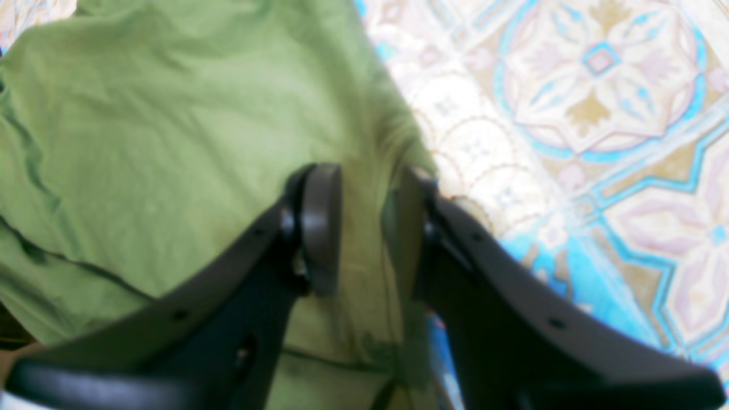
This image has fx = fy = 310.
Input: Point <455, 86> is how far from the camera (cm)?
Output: About 16.0 cm.
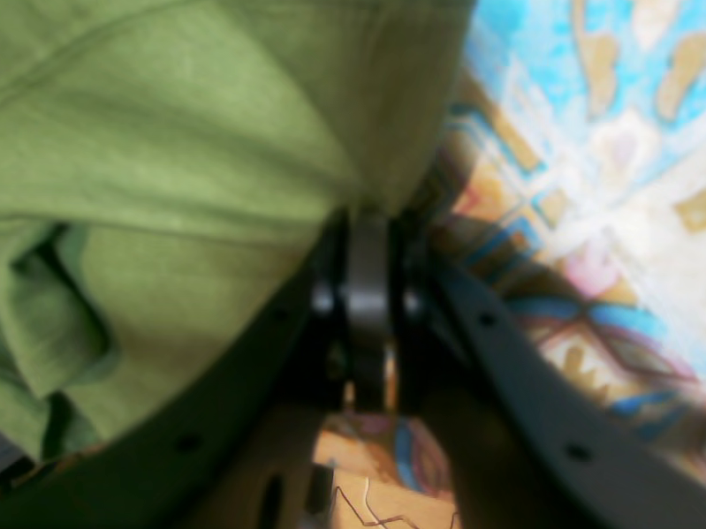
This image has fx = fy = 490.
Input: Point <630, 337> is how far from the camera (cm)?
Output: About 10.3 cm.
